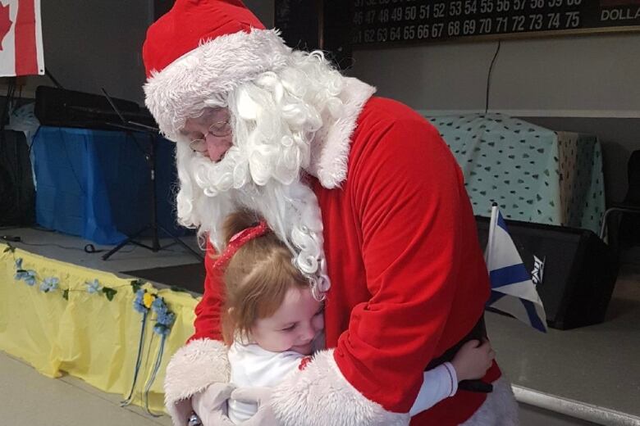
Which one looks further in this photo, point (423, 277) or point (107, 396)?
point (107, 396)

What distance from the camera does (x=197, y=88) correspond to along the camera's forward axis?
37.3 inches

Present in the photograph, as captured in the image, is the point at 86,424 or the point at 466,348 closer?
the point at 466,348

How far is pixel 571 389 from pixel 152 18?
3.90 meters

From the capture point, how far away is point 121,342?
2.43 meters

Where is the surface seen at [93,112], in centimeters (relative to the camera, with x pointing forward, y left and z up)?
(341, 124, 55)

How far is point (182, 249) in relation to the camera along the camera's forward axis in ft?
11.0

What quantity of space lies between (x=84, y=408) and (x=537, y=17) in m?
3.25

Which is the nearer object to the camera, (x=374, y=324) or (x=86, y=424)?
(x=374, y=324)

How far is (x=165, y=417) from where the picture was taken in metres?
2.29

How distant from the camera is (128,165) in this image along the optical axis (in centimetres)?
349

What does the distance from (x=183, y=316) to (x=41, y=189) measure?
2.01 metres

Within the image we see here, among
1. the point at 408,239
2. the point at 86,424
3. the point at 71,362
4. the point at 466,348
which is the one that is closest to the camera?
the point at 408,239

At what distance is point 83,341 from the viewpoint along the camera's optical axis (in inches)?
101

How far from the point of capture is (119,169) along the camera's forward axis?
11.3 ft

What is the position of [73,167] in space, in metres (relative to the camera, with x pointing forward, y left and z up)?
(3.44, 1.37, 0.25)

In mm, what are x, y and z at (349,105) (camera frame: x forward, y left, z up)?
(917, -43, 160)

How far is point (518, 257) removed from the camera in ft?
3.58

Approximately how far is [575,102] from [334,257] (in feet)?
10.8

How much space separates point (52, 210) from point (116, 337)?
4.97ft

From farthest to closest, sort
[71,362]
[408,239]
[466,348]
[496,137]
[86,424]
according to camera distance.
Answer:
[496,137] → [71,362] → [86,424] → [466,348] → [408,239]

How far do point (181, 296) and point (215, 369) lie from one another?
1171mm

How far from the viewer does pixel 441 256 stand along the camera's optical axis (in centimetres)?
80
